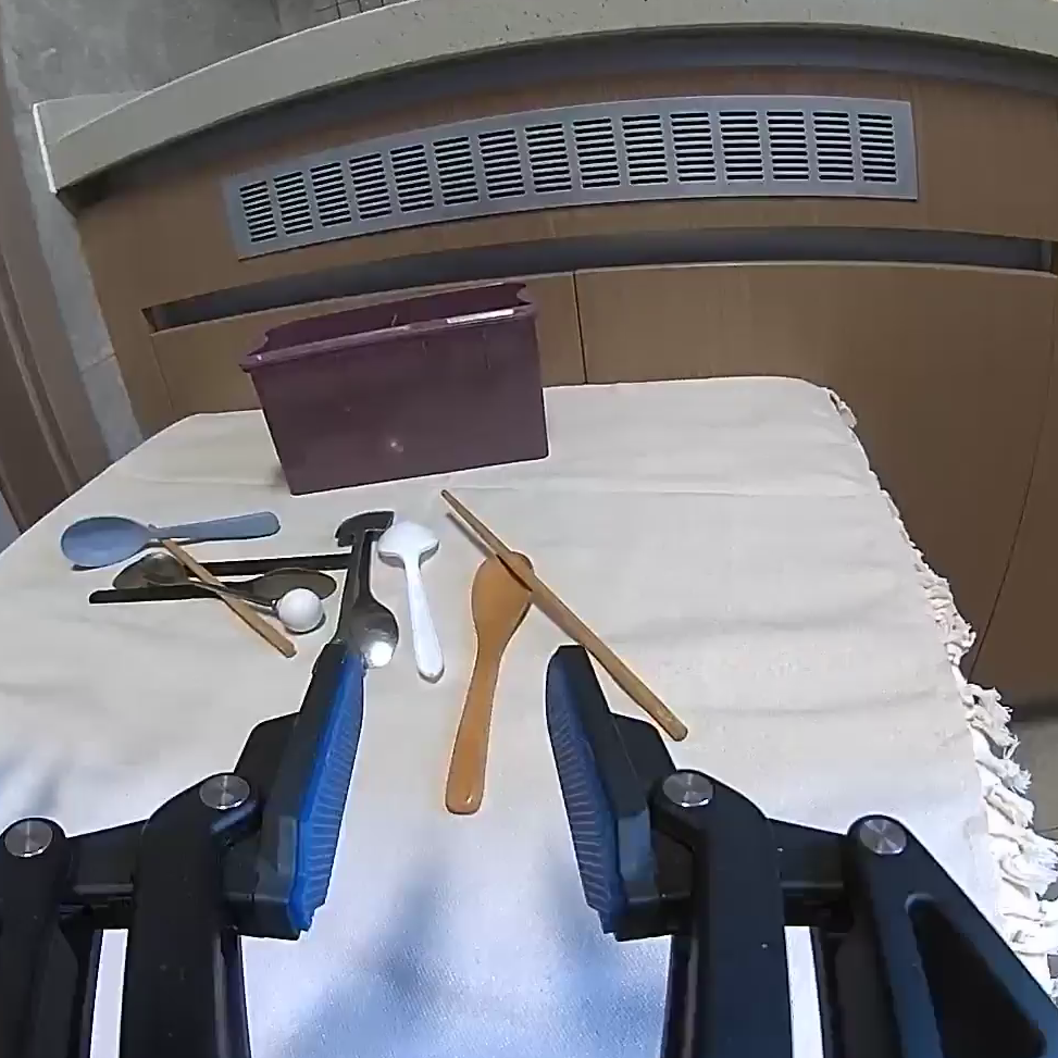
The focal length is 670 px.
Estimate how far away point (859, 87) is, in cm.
36.5
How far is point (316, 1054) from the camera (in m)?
0.139
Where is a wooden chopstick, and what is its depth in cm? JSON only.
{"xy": [564, 613], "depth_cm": 29.0}
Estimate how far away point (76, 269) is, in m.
0.611
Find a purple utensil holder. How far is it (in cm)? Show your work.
Pixel: (402, 401)
Edges: (262, 409), (541, 367)
Span in the image = sqrt((541 - 262)^2 + (409 - 367)^2) = 282 px
Physical span: about 18.2 cm
Distance from the camera = focal length * physical span / span in the image = 670 * 18.2 / 282 = 43.2 cm
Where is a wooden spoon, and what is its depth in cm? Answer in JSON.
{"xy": [482, 675], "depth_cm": 27.1}
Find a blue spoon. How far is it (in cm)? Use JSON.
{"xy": [128, 534], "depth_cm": 41.4}
